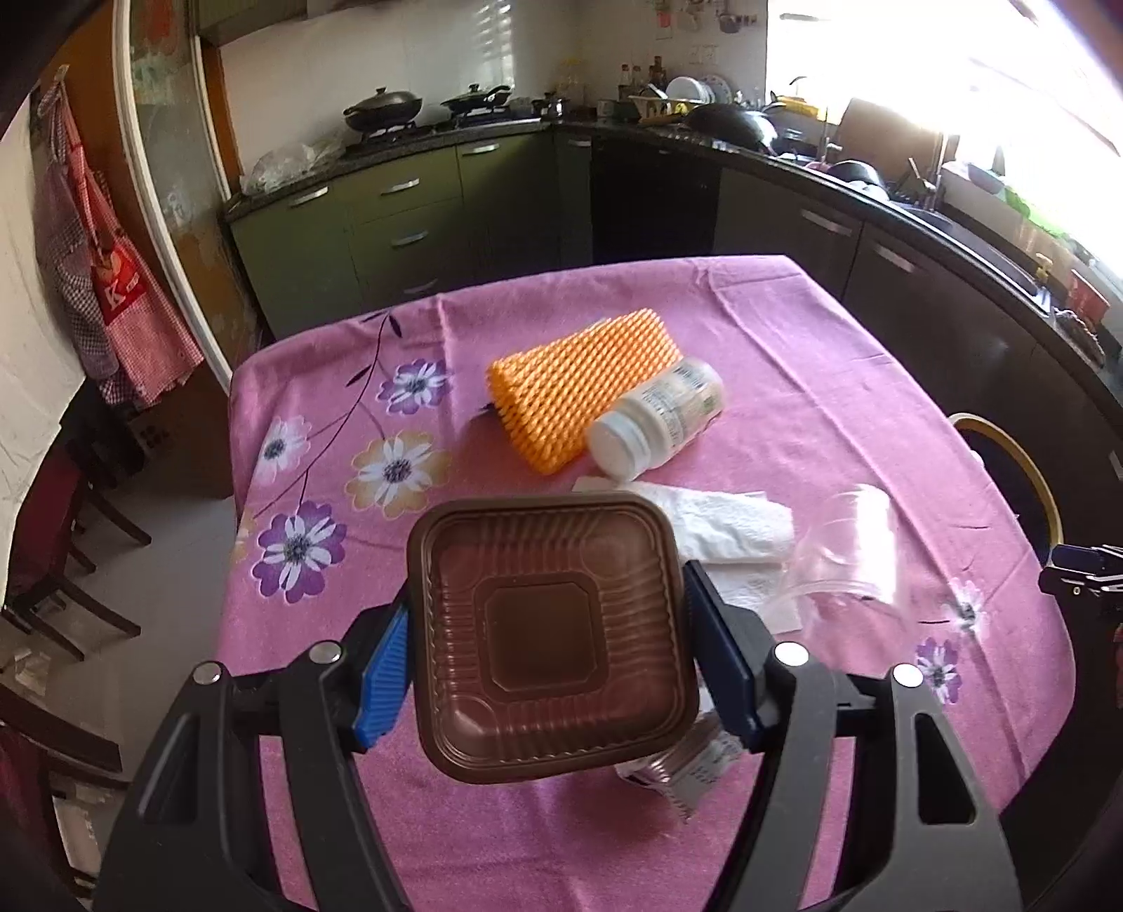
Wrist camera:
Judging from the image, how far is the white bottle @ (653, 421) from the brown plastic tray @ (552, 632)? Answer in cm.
15 cm
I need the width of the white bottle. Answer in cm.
4 cm
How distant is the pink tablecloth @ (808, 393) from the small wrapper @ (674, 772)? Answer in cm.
29 cm
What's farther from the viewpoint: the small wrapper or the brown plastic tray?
the small wrapper
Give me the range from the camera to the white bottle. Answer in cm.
22 cm
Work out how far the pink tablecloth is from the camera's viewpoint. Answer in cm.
30 cm
